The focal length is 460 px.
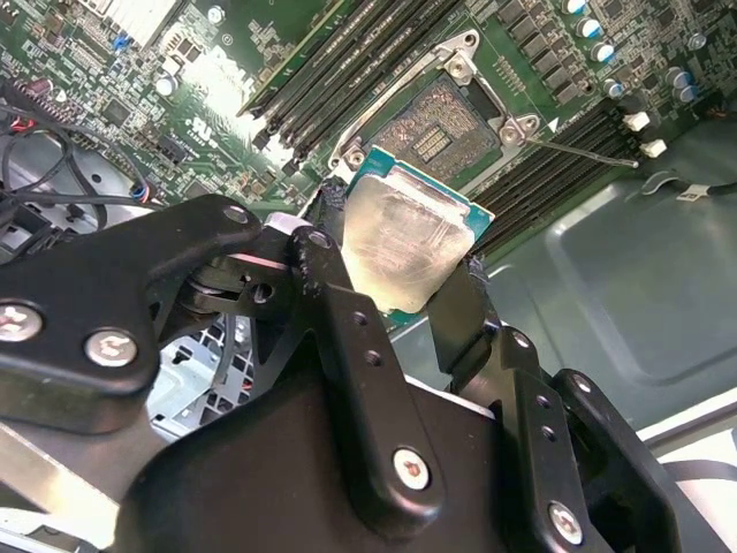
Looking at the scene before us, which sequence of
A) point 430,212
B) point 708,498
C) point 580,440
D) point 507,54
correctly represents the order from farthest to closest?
point 708,498 > point 507,54 > point 430,212 > point 580,440

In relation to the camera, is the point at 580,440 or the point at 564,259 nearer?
the point at 580,440

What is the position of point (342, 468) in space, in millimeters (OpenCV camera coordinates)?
(-3, 28, 65)

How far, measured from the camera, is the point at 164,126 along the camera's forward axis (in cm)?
25.1

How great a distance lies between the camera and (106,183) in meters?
0.285

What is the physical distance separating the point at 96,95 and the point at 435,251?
0.211 m

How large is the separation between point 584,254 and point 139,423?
249 millimetres

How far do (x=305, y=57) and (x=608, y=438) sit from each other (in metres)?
0.211

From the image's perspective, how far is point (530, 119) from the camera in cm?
24.6

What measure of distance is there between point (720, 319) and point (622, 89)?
0.125 m

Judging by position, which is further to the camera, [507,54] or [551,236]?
[551,236]

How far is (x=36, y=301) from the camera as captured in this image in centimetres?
6.1

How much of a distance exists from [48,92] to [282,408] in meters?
0.260

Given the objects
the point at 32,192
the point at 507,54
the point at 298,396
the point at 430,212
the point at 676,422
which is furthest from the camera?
the point at 32,192

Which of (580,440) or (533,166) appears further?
(533,166)

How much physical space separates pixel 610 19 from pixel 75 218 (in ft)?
1.091

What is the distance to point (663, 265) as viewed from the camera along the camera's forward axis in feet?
0.703

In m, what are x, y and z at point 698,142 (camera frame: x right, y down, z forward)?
(0.178, -0.071, 0.241)

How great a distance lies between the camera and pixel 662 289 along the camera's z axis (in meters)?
0.207

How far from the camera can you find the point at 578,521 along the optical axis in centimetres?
6.9

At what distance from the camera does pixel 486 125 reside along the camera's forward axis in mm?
246

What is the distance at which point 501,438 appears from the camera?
0.286 feet

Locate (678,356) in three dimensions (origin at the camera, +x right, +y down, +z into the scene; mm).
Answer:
(126, 33, 183)
